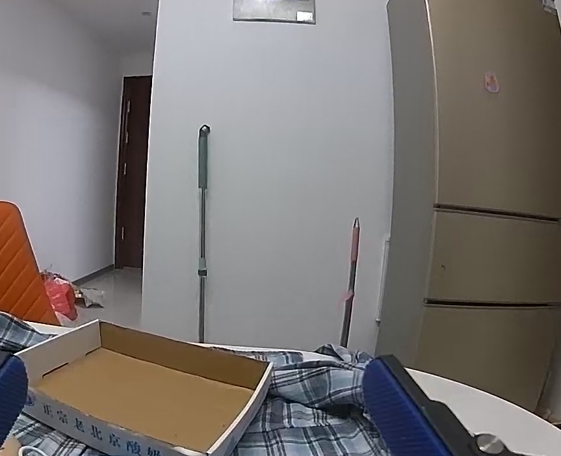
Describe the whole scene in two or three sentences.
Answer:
An open, shallow cardboard box and a crumpled plaid cloth lie on a white table in the foreground. Behind them, two long-handled poles lean against a pale wall, with a gold fridge on the right. On the left are part of an orange chair, some bags on the floor and a dark door.
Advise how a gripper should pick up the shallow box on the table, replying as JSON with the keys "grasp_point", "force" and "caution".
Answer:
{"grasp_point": "pinch one of the upright side walls", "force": "gentle", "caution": "avoid crushing the thin cardboard or catching the cloth under it"}
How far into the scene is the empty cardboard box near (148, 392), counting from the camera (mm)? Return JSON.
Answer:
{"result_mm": 392}
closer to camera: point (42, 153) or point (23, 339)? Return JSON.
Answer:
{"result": "point (23, 339)"}
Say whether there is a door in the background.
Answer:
Yes, there is a dark brown door in the background on the left.
